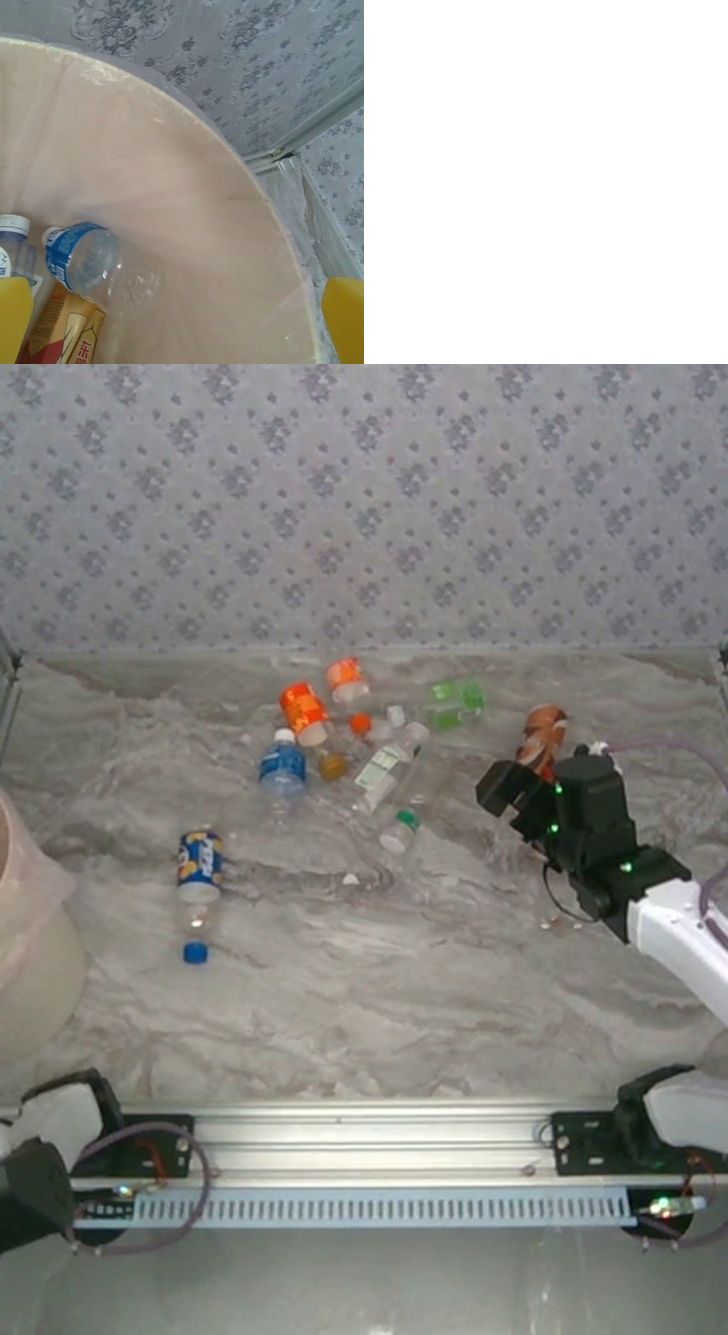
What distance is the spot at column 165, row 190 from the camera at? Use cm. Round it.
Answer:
around 20 cm
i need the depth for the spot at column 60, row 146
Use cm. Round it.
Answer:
around 19 cm
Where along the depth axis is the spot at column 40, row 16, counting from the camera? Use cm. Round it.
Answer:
around 16 cm
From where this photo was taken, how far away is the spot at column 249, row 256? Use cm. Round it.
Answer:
around 18 cm
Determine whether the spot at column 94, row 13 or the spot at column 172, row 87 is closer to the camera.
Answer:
the spot at column 94, row 13
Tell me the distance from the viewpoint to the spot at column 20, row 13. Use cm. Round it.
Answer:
around 15 cm
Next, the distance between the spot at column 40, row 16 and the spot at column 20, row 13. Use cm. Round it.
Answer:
around 1 cm
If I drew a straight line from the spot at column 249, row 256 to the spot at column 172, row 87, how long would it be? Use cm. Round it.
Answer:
around 17 cm
